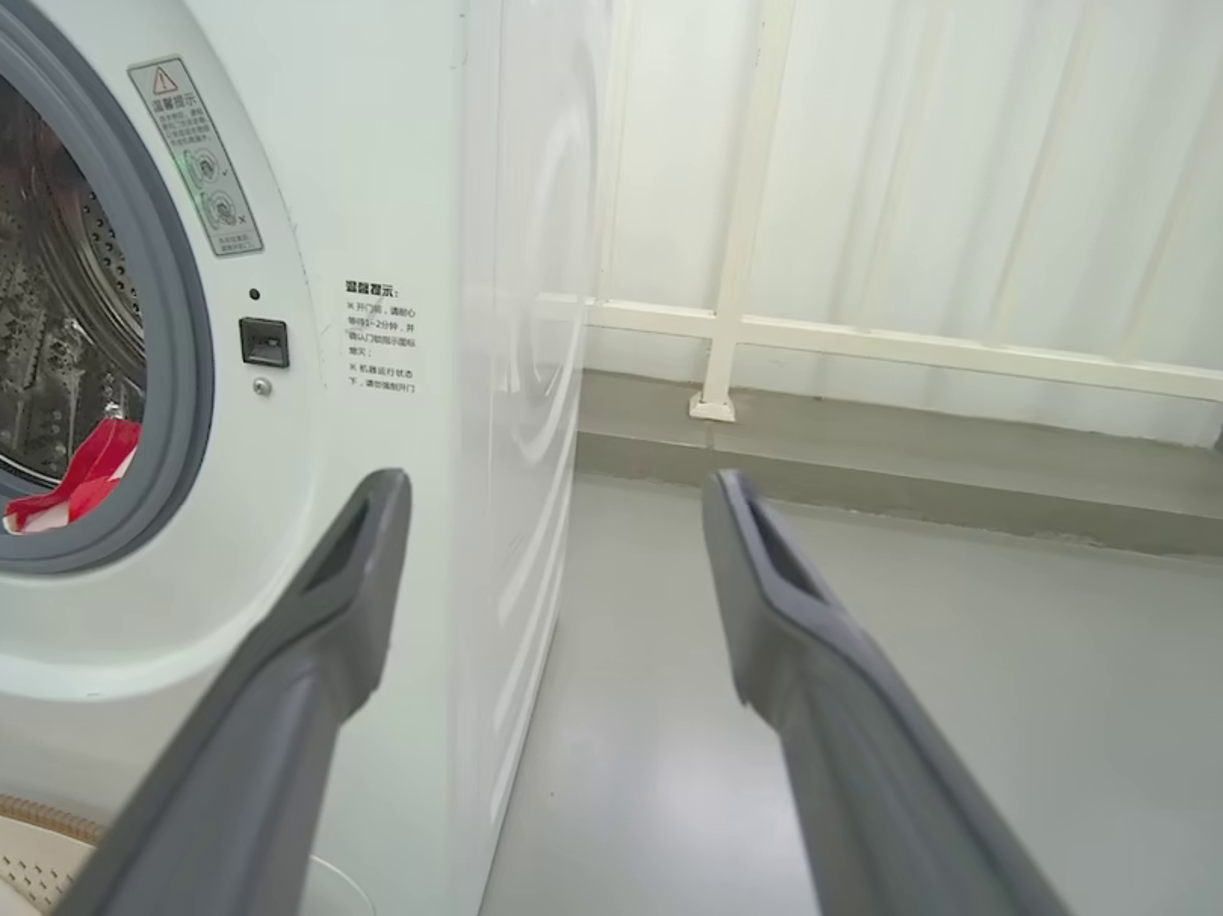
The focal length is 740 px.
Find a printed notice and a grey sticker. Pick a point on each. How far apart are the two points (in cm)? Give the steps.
Printed notice: pixel (383, 321), depth ≈ 30.9 cm
Grey sticker: pixel (161, 79), depth ≈ 30.5 cm
Offset across the image ≈ 13.7 cm
Depth offset = 30.9 − 30.5 = 0.4 cm
Total distance = √(offset across the image² + depth offset²) = √(13.7² + 0.4²) = 13.7 cm
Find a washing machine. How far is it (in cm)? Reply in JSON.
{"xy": [86, 117], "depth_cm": 31.6}
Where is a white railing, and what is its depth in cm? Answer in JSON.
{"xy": [718, 324], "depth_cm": 125.7}
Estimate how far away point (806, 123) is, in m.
1.19
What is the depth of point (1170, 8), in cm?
100.5
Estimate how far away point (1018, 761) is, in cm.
74.4
